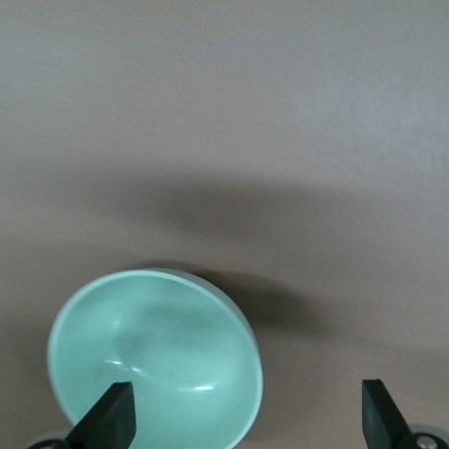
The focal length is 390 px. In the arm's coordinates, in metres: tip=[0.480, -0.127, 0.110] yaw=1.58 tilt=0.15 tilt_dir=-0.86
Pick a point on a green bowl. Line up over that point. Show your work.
Green bowl: at (157, 364)
Spot straight below the gripper: (276, 295)
Offset right in the picture ≈ -0.088 m
Offset up in the picture ≈ -0.053 m
Picture right, in the arm's axes = (cos(yaw), sin(yaw)) = (cos(1.58), sin(1.58)) = (-0.009, 1.000)
Picture up, in the arm's axes = (-sin(yaw), cos(yaw)) = (-1.000, -0.009)
Move = offset right × picture right + offset up × picture up = -0.088 × (-0.009, 1.000) + (-0.053) × (-1.000, -0.009) = (0.054, -0.088) m
New position = tip + move = (0.480, -0.127) + (0.054, -0.088) = (0.534, -0.215) m
Distance to move = √(0.054² + (-0.088)²) = 0.103 m
Already lined up (within 0.02 m)? 0.103 ≥ 0.02, so no
